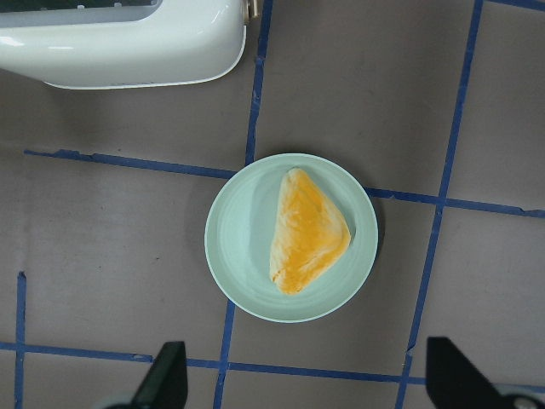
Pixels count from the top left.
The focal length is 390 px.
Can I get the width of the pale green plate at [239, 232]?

About 20.1 centimeters

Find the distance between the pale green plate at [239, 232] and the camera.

About 46.2 centimeters

